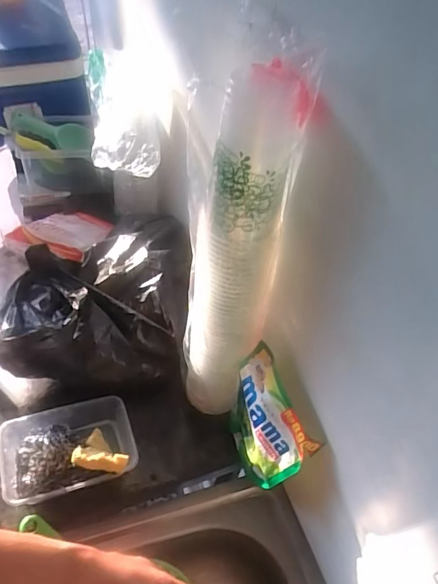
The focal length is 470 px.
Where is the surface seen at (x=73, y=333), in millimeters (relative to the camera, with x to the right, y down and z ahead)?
(-208, 59, 669)

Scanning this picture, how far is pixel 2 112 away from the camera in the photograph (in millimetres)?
1022

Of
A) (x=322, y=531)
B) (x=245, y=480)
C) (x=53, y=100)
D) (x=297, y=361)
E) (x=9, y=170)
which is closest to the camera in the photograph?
(x=297, y=361)

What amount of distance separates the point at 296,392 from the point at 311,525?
0.707 feet

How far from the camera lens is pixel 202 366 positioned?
0.670m

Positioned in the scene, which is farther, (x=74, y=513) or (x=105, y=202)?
(x=105, y=202)

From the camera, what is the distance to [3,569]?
383 millimetres

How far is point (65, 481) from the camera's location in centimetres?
60.7

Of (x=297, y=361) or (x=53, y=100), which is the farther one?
(x=53, y=100)

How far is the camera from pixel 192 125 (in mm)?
443

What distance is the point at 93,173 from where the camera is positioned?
103.4 centimetres

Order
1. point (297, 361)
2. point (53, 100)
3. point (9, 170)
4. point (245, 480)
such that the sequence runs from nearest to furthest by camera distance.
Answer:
point (297, 361) < point (245, 480) < point (9, 170) < point (53, 100)

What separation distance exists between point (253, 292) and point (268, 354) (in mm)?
89

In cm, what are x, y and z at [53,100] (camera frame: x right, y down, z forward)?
(-36.5, -42.1, 102.9)

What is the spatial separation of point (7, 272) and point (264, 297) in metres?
0.515

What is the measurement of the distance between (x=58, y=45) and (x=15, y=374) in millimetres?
738

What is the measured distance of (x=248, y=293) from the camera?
0.537 meters

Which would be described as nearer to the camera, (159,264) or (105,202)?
(159,264)

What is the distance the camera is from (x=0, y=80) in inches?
39.13

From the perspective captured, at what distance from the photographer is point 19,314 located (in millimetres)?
683

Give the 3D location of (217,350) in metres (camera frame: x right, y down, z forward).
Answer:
(-0.002, 0.078, 0.625)

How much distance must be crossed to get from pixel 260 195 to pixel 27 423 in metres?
0.463

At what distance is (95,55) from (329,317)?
2.006ft
